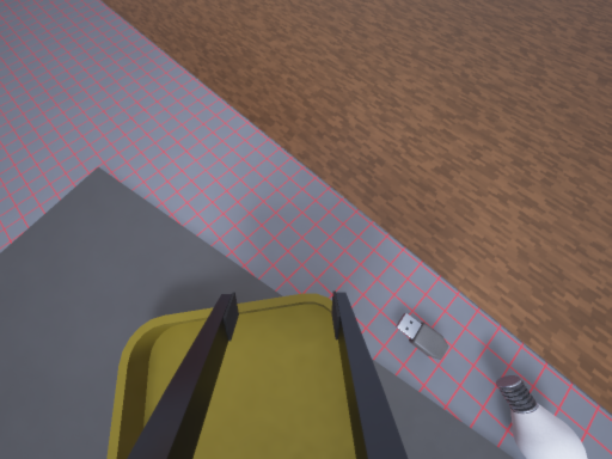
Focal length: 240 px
How far must the end effector travel sideways and vertically to aim directly at the USB stick (centimetres)? A rough figure will do. 9 centimeters right / 4 centimeters down
How far does point (98, 288) sit from the gripper fingertips (centimetres)? A rough figure will do. 16 centimeters
Robot: what's my move to the bulb in my own frame, on all axes (centimetres)? A rough figure will do. 13 centimeters right / 6 centimeters down / 3 centimeters back
What's the lateral misalignment of the tray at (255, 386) relative to the jaws (centimetres)? A rough figure will do. 2 centimeters left
